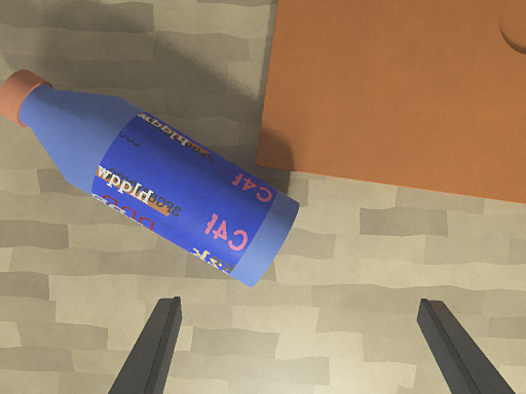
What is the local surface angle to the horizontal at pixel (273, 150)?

0 deg

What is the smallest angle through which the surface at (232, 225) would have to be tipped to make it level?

5 deg

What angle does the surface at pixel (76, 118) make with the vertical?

58 deg

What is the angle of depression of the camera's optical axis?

84 deg

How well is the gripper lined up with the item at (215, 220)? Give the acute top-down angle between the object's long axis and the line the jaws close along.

30 deg

